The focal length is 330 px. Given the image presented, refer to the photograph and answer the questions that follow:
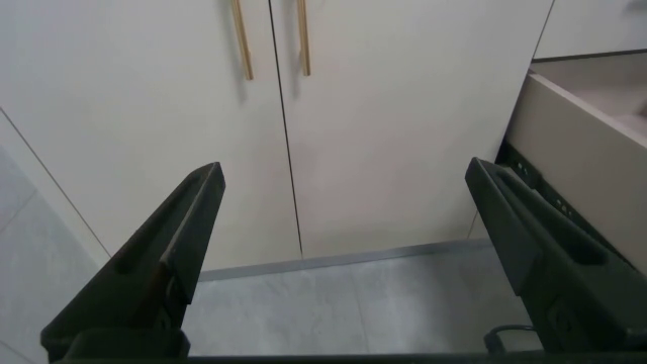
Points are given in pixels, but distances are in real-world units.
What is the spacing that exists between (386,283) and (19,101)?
777 millimetres

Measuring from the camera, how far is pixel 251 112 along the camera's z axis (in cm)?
51.2

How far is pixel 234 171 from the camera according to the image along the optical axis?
57.8 cm

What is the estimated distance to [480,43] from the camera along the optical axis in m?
0.497

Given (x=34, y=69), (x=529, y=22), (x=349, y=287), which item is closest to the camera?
(x=34, y=69)

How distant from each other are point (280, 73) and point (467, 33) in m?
0.277

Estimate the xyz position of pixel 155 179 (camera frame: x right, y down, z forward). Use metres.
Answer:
(-0.275, -0.007, 0.563)

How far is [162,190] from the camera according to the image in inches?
22.77

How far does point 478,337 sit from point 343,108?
23.39 inches

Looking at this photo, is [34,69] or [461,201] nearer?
[34,69]

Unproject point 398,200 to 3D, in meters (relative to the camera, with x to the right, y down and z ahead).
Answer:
(0.163, 0.035, 0.688)

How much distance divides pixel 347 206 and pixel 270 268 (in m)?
0.304

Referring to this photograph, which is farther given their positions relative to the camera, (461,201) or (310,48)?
(461,201)

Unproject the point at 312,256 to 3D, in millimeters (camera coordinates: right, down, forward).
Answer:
(-15, 166, 768)

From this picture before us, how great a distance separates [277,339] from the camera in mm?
749

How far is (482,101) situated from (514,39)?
0.101 metres

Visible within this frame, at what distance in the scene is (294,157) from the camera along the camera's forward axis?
579 millimetres

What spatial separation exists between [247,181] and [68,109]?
0.274m

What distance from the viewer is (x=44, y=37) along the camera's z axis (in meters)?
0.407

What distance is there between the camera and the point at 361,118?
1.798 ft

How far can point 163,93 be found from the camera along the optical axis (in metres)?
0.472

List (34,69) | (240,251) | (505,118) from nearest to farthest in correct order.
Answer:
(34,69) < (505,118) < (240,251)

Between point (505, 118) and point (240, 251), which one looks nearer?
point (505, 118)
